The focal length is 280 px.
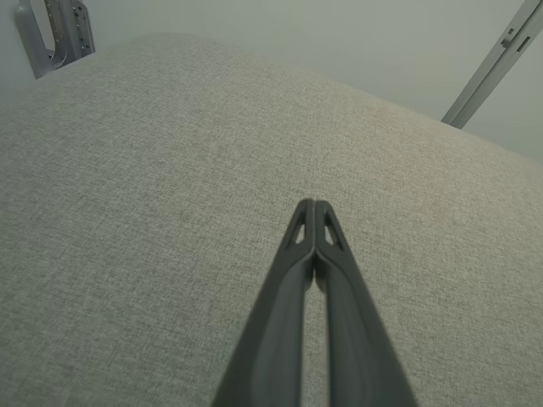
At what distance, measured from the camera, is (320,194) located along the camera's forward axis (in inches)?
8.04

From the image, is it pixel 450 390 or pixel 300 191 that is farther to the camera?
pixel 300 191

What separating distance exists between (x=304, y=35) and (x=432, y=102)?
1.025ft

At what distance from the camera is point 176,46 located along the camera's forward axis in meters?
0.321

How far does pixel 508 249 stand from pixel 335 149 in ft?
0.548

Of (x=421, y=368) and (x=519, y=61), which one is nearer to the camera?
(x=421, y=368)

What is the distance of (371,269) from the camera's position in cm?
17.5

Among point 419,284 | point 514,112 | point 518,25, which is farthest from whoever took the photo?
point 514,112

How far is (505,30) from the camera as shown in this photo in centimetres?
43.8

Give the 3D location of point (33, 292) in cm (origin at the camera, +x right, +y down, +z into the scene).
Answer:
(-11.0, 4.1, 13.7)

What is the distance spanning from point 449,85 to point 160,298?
64.7cm

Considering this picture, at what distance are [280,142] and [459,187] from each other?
0.177 metres

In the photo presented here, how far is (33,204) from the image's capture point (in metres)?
0.163

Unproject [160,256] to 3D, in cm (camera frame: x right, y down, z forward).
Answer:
(-5.9, 2.9, 15.7)

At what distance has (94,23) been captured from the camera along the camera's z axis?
24.54 inches

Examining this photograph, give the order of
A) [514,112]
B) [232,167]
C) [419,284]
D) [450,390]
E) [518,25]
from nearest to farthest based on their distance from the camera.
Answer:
[450,390] < [419,284] < [232,167] < [518,25] < [514,112]

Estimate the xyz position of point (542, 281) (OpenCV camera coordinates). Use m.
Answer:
(0.213, 0.063, 0.190)

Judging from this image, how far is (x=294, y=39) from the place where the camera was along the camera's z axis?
551mm

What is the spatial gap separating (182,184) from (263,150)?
0.069 m

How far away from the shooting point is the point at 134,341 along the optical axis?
13.2 cm

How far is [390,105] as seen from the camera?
35.0 centimetres

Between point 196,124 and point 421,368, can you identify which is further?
point 196,124

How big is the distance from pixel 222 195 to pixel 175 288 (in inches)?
2.54
